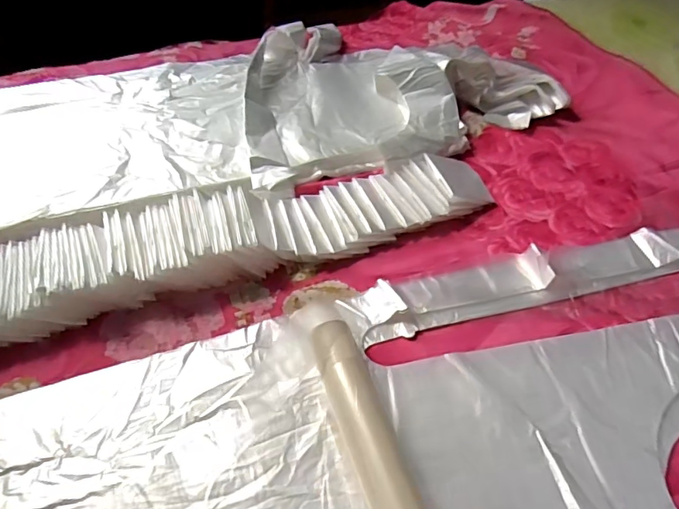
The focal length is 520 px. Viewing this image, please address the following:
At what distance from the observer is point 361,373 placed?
1.391 ft

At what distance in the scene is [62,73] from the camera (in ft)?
2.616

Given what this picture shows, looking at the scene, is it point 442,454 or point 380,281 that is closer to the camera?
point 442,454

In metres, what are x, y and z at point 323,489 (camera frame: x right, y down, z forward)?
(-0.012, 0.178, 0.390)

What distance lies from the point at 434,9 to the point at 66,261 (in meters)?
0.741

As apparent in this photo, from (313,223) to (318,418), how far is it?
21.3 cm

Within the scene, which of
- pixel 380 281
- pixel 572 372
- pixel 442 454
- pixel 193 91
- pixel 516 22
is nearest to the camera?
pixel 442 454

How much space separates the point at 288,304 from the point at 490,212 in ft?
0.851

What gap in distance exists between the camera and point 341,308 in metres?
0.500

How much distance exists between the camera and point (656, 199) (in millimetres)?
597

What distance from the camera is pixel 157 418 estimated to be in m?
0.426

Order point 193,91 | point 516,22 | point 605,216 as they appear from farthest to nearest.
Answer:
point 516,22
point 193,91
point 605,216

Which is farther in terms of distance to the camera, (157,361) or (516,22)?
(516,22)

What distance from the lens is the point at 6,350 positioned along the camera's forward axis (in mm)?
471

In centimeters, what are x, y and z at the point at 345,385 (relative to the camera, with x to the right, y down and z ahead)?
(0.5, 10.5, 41.4)

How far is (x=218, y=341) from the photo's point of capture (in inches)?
18.80

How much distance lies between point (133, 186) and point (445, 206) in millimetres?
354

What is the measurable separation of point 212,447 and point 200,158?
0.359 meters

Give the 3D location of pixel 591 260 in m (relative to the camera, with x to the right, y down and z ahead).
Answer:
(0.262, 0.006, 0.540)

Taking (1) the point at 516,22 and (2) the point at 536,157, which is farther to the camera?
(1) the point at 516,22

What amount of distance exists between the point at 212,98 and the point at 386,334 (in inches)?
17.02

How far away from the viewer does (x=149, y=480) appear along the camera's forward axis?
39.3 centimetres

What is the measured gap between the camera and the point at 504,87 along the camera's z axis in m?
0.729
